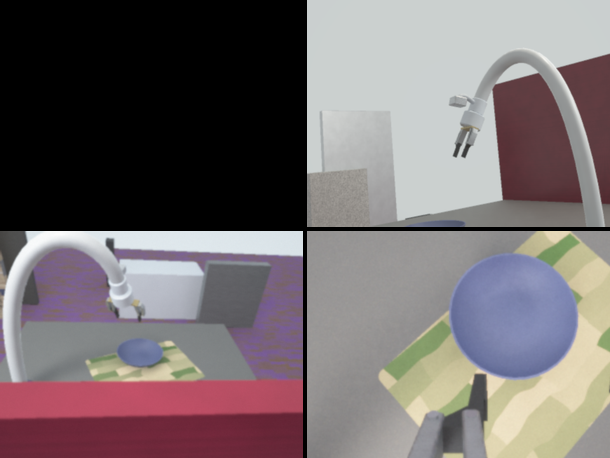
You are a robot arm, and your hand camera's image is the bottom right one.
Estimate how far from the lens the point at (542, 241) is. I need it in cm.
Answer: 37.6cm
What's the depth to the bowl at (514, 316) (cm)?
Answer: 36.3cm
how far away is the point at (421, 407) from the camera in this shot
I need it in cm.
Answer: 36.3cm
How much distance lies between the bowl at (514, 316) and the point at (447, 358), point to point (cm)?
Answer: 11.9cm
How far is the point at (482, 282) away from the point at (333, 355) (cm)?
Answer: 24.3cm
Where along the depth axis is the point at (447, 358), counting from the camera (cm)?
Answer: 36.7cm
